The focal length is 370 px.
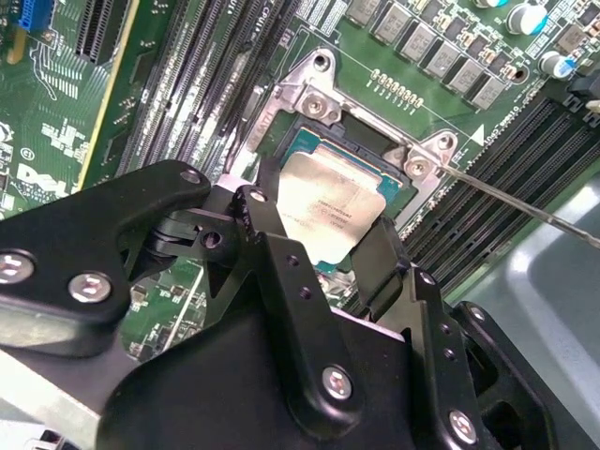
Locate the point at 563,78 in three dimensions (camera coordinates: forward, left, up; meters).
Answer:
(0.126, -0.091, 0.050)

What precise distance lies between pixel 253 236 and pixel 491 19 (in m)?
0.11

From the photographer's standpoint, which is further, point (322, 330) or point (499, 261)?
point (499, 261)

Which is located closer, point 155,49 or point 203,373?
point 203,373

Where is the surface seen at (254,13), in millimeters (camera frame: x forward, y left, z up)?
(120, 14, 68)

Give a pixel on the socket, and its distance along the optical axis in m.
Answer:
(315, 89), 0.131 m

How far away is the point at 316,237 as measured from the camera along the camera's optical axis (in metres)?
0.15

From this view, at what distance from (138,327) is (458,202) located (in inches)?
6.94

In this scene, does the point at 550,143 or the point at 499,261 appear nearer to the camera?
the point at 550,143

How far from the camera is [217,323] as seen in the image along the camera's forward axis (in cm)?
7.3

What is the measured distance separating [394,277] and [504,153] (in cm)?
7.0

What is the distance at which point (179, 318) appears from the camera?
19.9 cm

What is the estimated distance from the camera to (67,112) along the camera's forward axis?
139 mm

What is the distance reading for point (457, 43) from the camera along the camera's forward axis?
124 millimetres

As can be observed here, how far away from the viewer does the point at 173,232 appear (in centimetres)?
10.2

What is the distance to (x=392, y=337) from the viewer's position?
9.0 cm

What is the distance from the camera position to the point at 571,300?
14.4 centimetres

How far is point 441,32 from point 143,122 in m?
0.11
